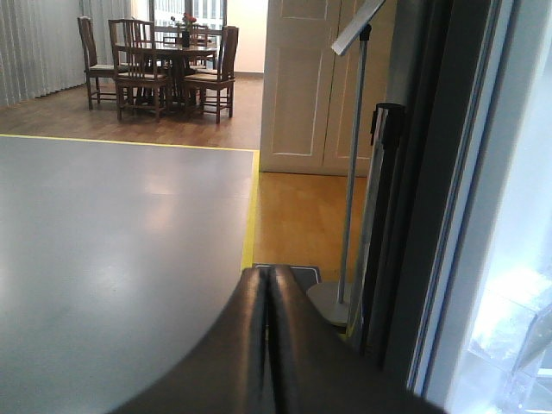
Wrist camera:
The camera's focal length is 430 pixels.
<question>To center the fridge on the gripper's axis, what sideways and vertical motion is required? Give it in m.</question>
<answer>right by 0.216, down by 0.246</answer>
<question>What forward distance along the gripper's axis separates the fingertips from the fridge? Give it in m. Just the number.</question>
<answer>0.292</answer>
